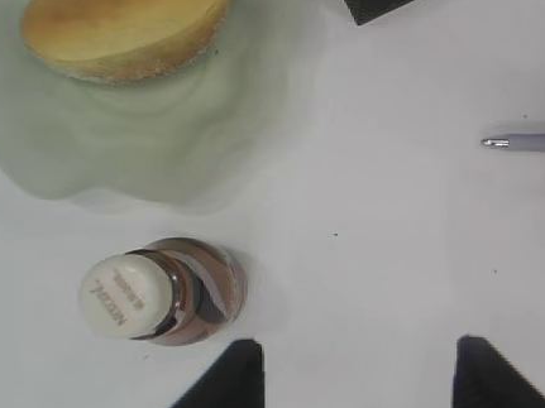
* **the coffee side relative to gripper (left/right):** Left.
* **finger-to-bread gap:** 295 millimetres.
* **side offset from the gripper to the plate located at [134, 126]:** 141 millimetres left.
